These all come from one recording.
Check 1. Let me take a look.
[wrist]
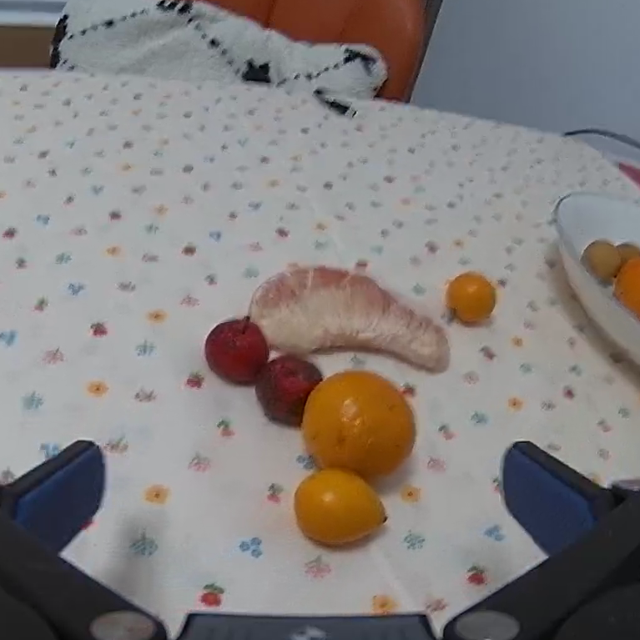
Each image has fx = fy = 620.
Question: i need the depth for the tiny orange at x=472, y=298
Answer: 30.2 cm

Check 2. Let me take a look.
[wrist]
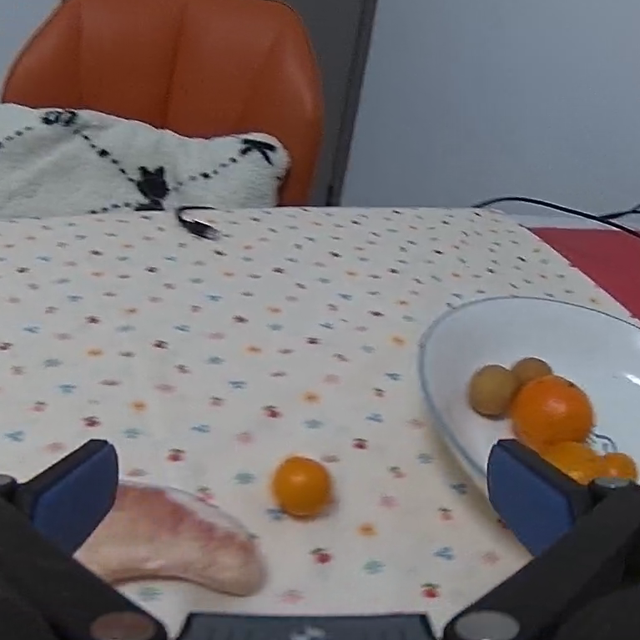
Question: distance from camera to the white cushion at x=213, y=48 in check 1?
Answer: 80.9 cm

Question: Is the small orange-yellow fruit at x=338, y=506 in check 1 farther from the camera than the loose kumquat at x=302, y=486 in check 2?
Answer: no

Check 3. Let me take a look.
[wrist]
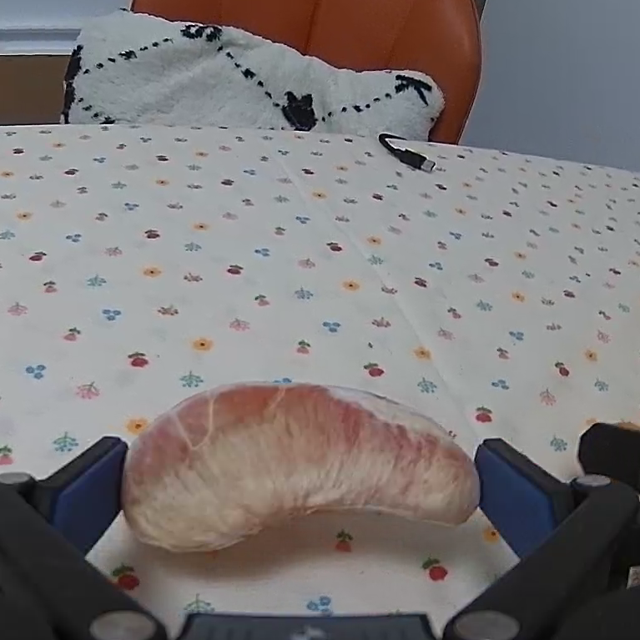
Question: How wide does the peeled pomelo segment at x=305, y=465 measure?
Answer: 3.2 cm

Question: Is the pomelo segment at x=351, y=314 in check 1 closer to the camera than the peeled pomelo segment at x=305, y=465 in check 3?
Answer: no

